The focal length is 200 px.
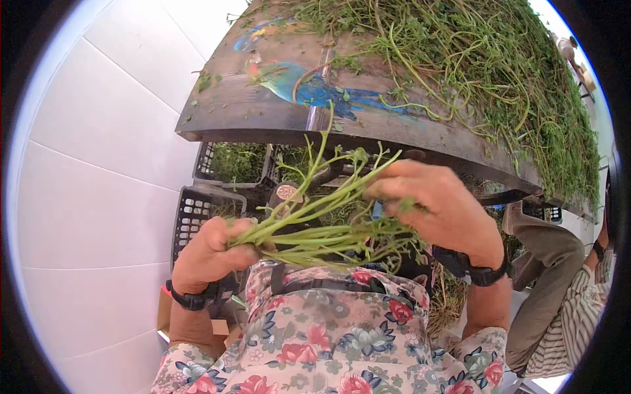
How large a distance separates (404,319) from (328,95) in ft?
1.040

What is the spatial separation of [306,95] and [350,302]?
284 millimetres

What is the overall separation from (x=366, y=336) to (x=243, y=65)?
0.430 meters

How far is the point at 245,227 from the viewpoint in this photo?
0.177 meters

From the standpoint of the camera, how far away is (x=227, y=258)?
7.09 inches

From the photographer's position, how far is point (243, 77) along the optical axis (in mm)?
258

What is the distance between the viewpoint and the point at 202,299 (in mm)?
219

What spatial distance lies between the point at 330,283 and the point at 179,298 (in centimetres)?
22.6

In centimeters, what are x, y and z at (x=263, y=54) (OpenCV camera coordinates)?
(-8.6, -25.0, 26.2)

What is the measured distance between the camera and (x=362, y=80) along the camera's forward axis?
23.1 cm

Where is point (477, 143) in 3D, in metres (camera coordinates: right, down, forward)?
(0.227, -0.084, 0.204)

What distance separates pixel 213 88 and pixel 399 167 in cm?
30.7

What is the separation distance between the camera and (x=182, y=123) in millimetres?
261

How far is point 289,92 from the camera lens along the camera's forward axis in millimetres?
241

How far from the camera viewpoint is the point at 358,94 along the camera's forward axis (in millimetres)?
230

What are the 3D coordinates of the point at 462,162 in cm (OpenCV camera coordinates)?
(81.0, -22.5, 87.3)

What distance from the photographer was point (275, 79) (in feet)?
0.819
